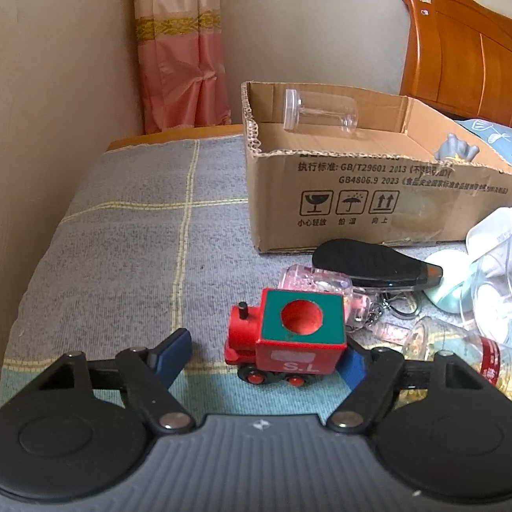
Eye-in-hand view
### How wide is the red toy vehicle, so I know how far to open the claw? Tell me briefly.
Measured across, the red toy vehicle comes to 1.9 inches.

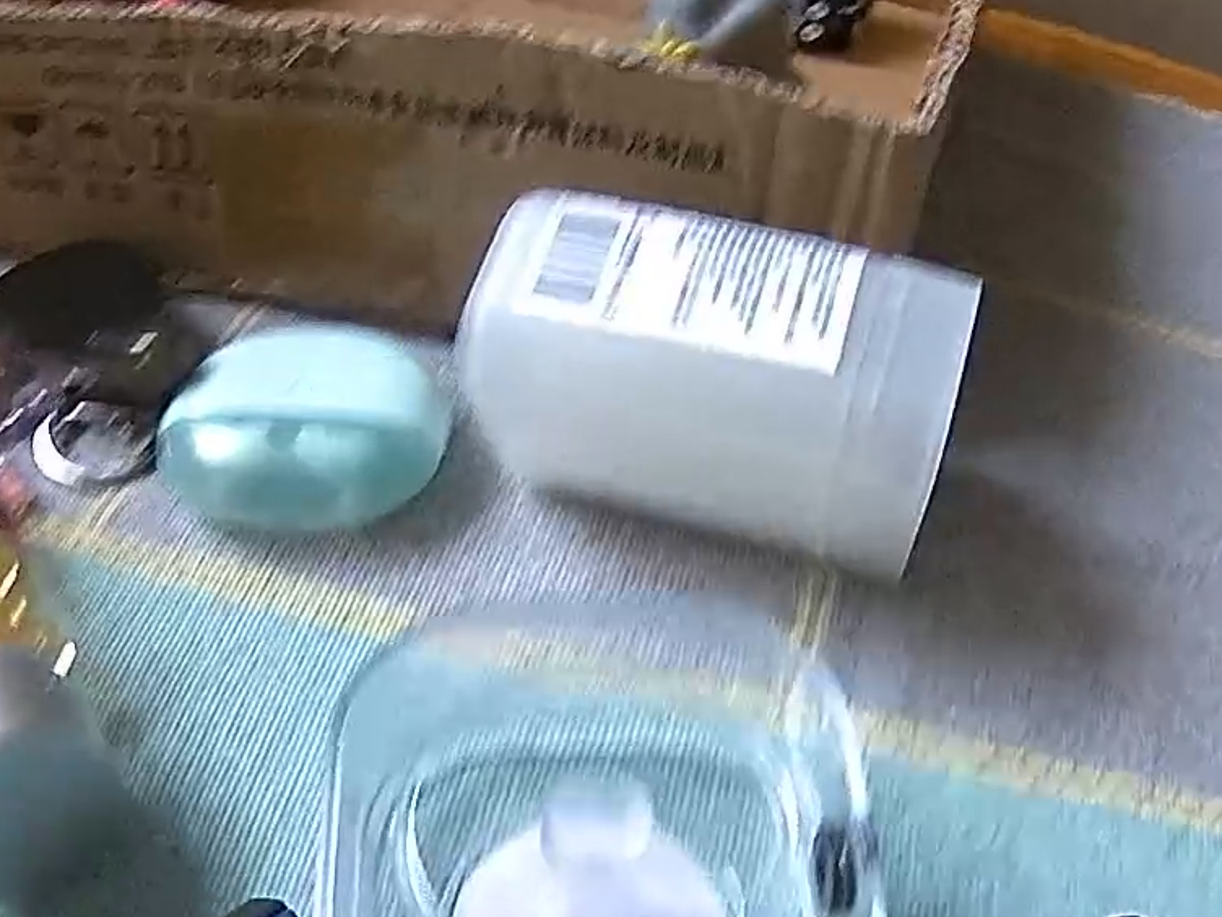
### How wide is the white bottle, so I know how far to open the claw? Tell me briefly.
Measured across, the white bottle comes to 2.1 inches.

